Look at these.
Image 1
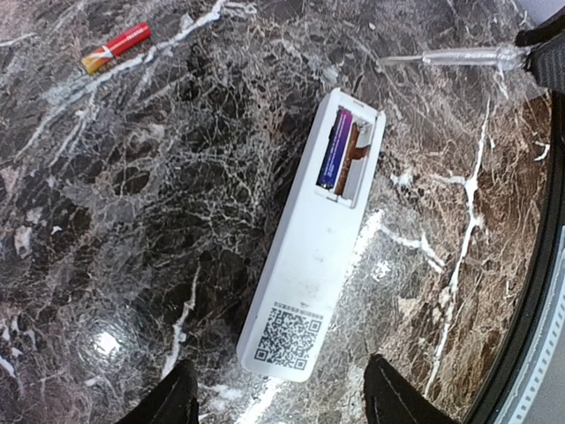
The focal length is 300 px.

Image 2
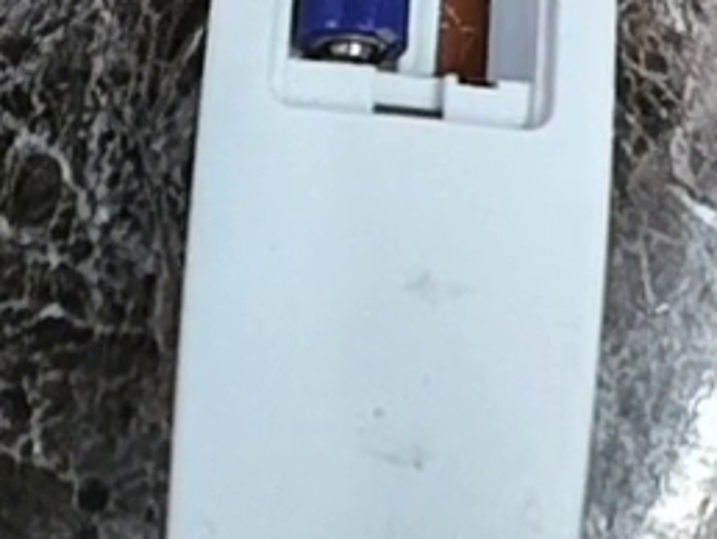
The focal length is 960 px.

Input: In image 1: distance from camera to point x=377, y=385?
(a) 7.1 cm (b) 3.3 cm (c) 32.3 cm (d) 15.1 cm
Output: (a)
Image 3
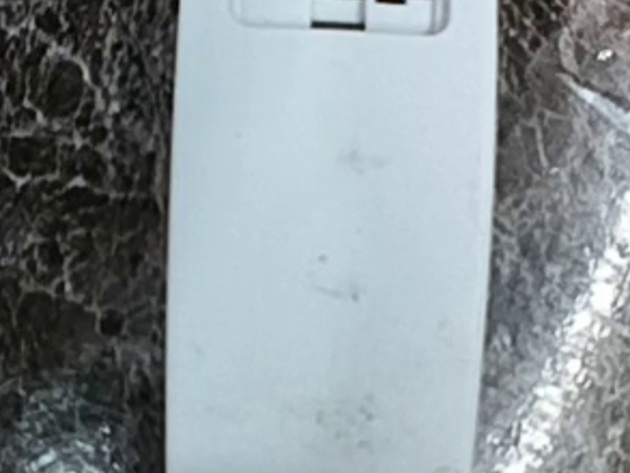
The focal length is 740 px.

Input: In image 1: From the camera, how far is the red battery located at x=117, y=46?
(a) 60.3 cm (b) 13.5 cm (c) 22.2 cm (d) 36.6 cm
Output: (b)
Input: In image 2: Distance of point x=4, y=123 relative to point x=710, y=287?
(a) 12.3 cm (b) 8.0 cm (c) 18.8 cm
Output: (b)
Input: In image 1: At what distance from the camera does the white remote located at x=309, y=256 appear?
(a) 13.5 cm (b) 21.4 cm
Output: (a)
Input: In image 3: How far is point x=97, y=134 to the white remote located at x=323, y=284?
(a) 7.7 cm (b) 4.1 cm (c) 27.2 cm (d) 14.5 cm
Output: (b)
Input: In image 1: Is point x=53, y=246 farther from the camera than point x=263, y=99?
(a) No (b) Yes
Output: (a)
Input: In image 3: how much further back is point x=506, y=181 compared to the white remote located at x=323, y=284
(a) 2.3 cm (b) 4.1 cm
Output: (a)
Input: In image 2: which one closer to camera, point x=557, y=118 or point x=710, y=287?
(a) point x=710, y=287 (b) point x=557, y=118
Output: (b)
